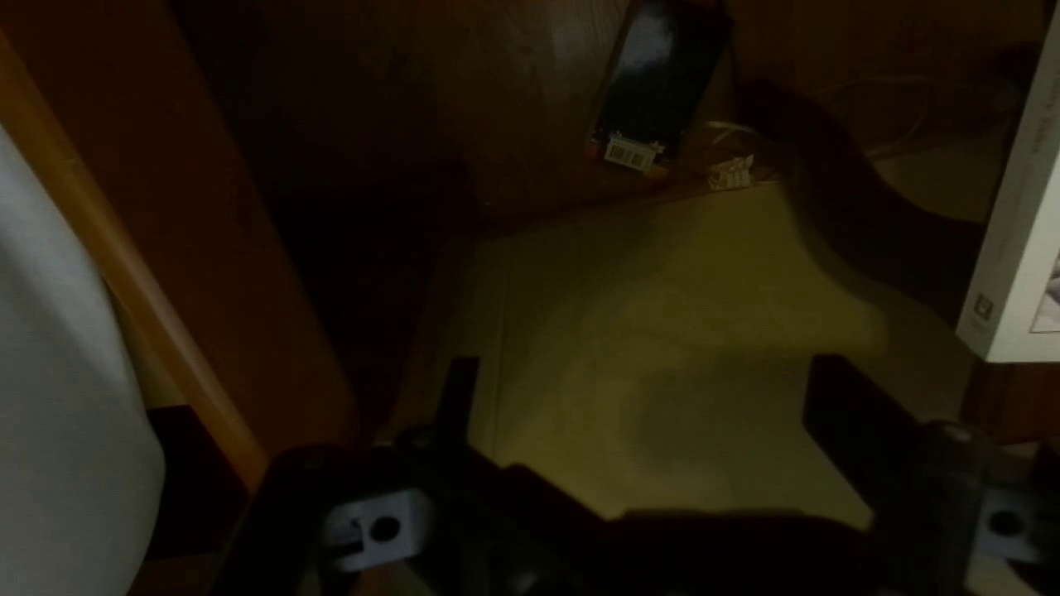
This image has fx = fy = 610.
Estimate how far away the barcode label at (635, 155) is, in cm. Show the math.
Real size ~ 5.9 cm
Edges: (607, 147), (653, 161)
Size in the image = sqrt((653 - 607)**2 + (161 - 147)**2) = 48 px
Depth = focal length * real size / size in the image = 610 * 5.9 / 48 = 75.0 cm
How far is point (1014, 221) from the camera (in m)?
0.23
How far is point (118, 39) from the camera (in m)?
0.23
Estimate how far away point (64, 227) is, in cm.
22.4
